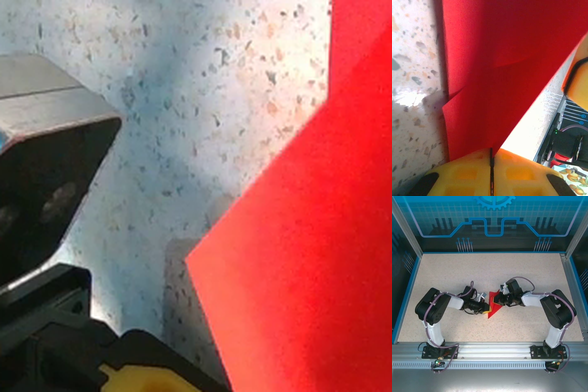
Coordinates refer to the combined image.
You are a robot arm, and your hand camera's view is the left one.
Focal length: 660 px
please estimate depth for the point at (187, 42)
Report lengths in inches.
That's 6.5 inches.

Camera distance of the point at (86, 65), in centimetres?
Approximately 21.3 centimetres.

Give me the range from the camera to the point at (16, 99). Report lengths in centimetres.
Depth: 11.5 centimetres.

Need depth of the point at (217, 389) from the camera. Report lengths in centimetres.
Looks like 15.9 centimetres.

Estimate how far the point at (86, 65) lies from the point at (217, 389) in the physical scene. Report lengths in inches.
My estimate is 4.4 inches.

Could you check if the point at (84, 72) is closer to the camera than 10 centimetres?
no

